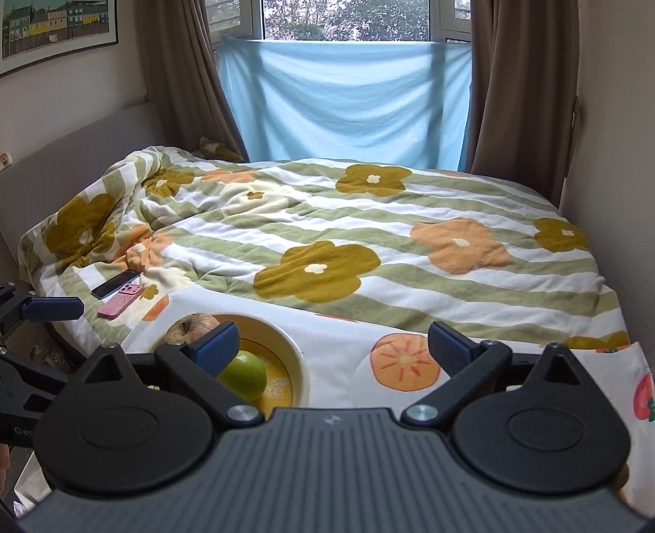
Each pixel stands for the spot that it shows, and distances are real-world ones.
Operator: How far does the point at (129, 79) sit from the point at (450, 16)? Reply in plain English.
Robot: Measured in 3D, the distance from the point at (450, 16) to the point at (129, 79) is 66.7 inches.
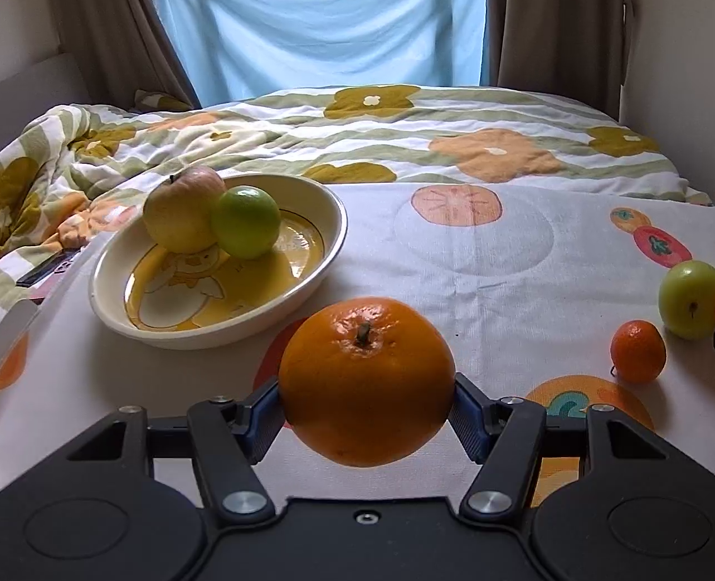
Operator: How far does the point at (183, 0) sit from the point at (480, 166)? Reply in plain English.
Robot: Measured in 3D, the distance from the point at (480, 166) to the point at (183, 0) is 56.3 inches.
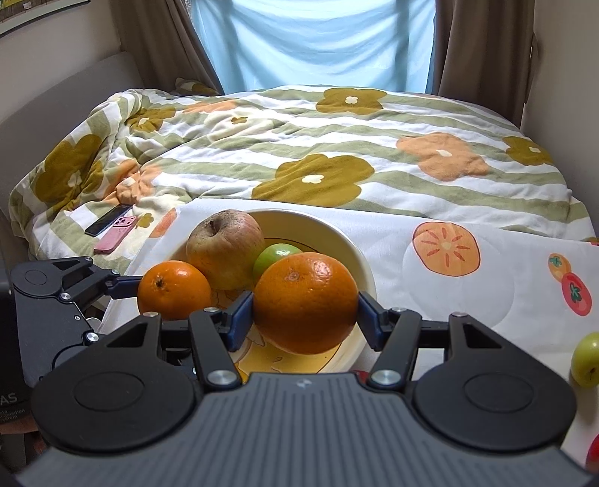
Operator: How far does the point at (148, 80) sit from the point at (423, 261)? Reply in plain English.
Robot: Measured in 3D, the distance from the point at (423, 261) to the point at (148, 80) is 70.1 inches.
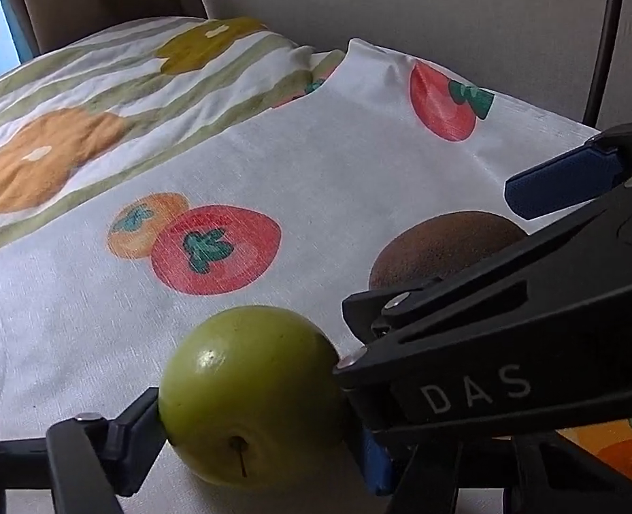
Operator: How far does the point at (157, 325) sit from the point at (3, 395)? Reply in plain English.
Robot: Measured in 3D, the distance from the point at (3, 395) to the point at (157, 325) is 3.0 inches.
